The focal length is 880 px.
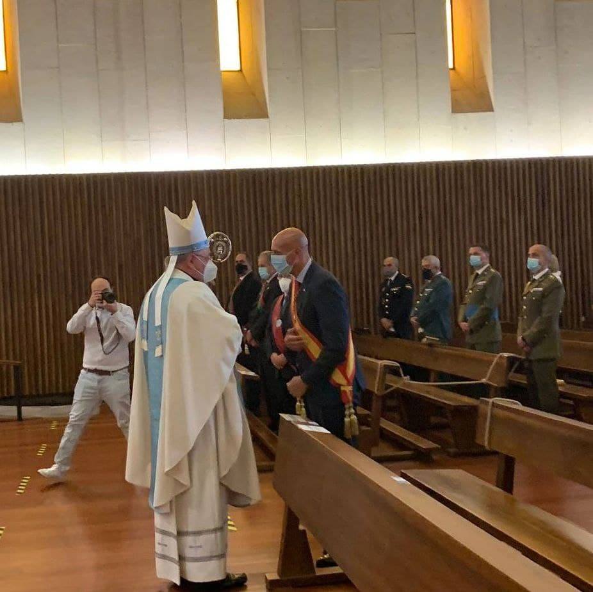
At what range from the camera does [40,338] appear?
10.8m

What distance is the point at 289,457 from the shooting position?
398cm

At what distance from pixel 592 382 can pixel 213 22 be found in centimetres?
634

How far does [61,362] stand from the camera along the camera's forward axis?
35.8 ft

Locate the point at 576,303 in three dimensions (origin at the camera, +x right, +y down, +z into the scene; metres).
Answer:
(3.76, 0.09, 11.82)

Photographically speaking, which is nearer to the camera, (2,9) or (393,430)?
(393,430)

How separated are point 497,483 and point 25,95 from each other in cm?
853

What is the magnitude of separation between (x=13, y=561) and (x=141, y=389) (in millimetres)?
1257

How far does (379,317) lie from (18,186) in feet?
15.4

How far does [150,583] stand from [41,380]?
711 centimetres

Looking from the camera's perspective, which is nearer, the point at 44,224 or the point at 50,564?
the point at 50,564

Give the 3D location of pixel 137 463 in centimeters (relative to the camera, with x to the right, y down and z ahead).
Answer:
(-75, 79, 414)

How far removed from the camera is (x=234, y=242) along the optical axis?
1133 centimetres

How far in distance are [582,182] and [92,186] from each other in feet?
21.1

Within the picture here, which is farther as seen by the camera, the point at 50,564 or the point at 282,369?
the point at 282,369

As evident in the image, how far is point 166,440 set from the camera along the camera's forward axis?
3910 mm

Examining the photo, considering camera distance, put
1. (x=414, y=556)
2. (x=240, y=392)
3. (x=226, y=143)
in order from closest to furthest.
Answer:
(x=414, y=556) < (x=240, y=392) < (x=226, y=143)

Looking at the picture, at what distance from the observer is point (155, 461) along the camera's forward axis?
13.3 feet

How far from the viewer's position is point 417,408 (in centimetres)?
784

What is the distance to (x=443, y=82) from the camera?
11625 mm

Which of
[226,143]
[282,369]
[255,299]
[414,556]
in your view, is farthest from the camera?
[226,143]

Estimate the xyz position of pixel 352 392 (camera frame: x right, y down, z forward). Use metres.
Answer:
(0.28, 0.48, 4.36)

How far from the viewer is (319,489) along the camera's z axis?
11.3 feet
